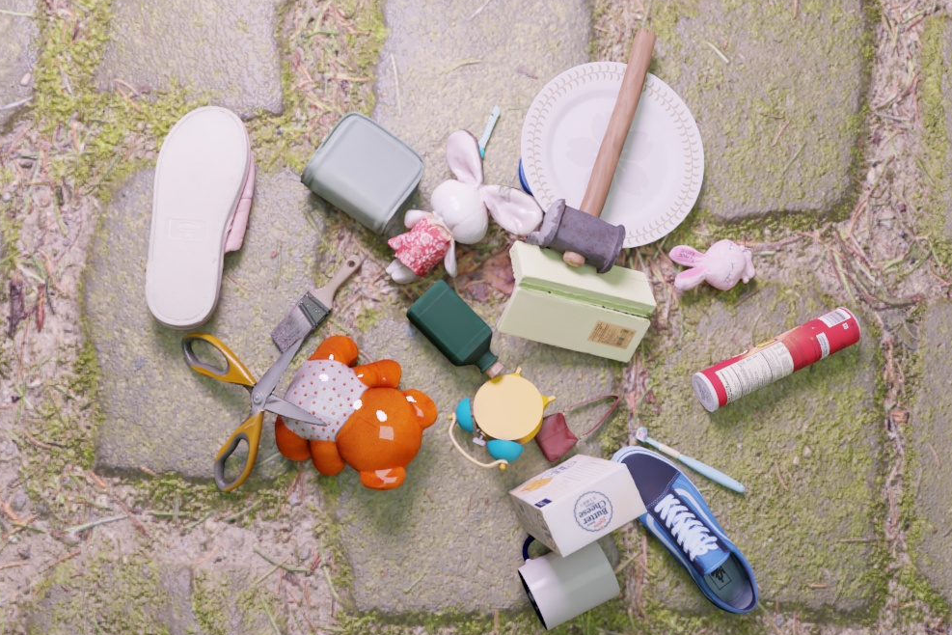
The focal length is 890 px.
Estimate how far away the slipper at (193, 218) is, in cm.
106.0
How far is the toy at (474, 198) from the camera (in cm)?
106.7
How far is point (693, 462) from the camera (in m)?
1.108
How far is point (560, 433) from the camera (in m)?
1.089
